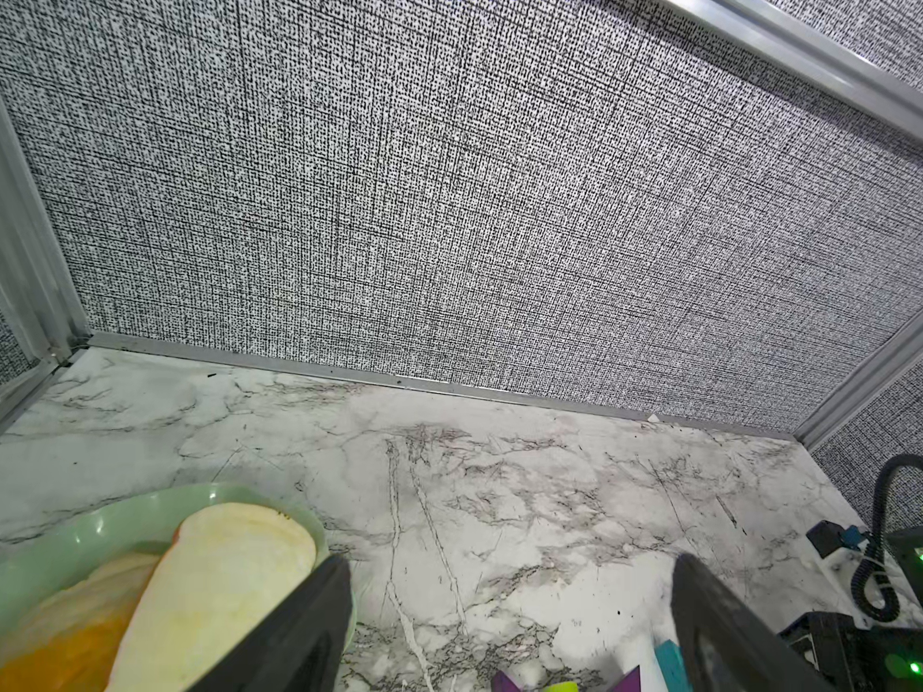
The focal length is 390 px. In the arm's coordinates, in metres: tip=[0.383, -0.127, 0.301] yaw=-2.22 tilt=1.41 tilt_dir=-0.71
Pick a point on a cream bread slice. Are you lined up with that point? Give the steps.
Cream bread slice: at (224, 588)
Going straight down, the gripper lands: below the image
Gap right in the image ≈ -0.115 m
Gap up in the image ≈ 0.066 m
Image right, in the arm's axes = (cos(yaw), sin(yaw)) = (cos(-2.22), sin(-2.22)) = (-0.605, -0.797)
Image up, in the arm's axes = (-sin(yaw), cos(yaw)) = (0.797, -0.605)
Move = gap right · image right + gap up · image up = -0.115 · (-0.605, -0.797) + 0.066 · (0.797, -0.605) = (0.122, 0.052) m
Target = tip + move = (0.383, -0.127) + (0.122, 0.052) = (0.505, -0.075) m
Distance to move = √(0.122² + 0.052²) = 0.133 m
Lined up (within 0.02 m)? 0.133 ≥ 0.02, so no
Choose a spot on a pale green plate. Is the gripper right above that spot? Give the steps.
Pale green plate: at (87, 526)
Going straight down, the gripper lands: below the image
Gap right in the image ≈ -0.226 m
Gap up in the image ≈ 0.104 m
Image right, in the arm's axes = (cos(yaw), sin(yaw)) = (cos(-2.22), sin(-2.22)) = (-0.605, -0.797)
Image up, in the arm's axes = (-sin(yaw), cos(yaw)) = (0.797, -0.605)
Move = gap right · image right + gap up · image up = -0.226 · (-0.605, -0.797) + 0.104 · (0.797, -0.605) = (0.220, 0.117) m
Target = tip + move = (0.383, -0.127) + (0.220, 0.117) = (0.603, -0.010) m
Distance to move = √(0.220² + 0.117²) = 0.249 m
Lined up (within 0.02 m)? 0.249 ≥ 0.02, so no
